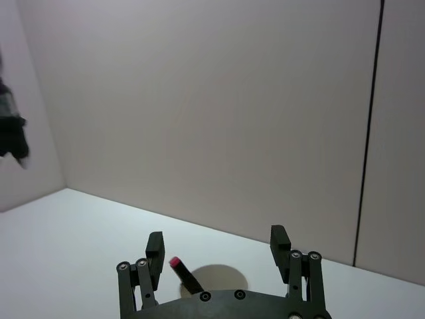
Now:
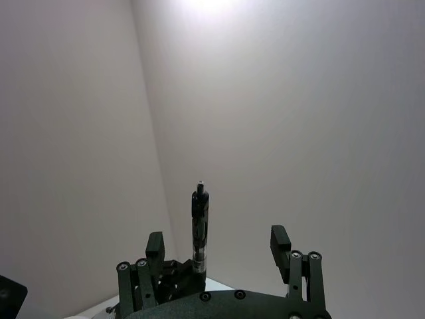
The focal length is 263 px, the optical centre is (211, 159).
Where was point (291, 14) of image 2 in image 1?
out of view
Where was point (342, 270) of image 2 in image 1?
[223, 171]
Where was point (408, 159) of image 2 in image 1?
[288, 59]
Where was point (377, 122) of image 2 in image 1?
[267, 17]
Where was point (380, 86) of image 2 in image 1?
out of view
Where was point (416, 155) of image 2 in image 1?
[295, 54]
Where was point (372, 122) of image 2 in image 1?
[263, 17]
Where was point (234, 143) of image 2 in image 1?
[122, 37]
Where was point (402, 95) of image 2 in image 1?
out of view
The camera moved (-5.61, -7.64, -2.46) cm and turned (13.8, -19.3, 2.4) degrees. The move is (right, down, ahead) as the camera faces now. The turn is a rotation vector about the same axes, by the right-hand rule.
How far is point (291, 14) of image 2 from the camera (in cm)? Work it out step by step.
In image 1: out of view, so can't triangulate
Estimated depth: about 53.2 cm
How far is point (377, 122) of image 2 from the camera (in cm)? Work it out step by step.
In image 1: (267, 17)
Lens distortion: small
With the camera's turn undone = (267, 17) rotated by (-13.8, 19.3, -2.4) degrees = (354, 74)
Parallax in y = 74 - 122 = -48 px
Pixels from centre = 74 - 159 = -85 px
Depth = (focal length * move down - pixels from centre * move ahead) / parallax = (263 * (-7.64) - (-85) * (-2.46)) / (-48) = (-2009.32 - 209.1) / (-48) = -2218.42 / (-48) = 46.2 cm
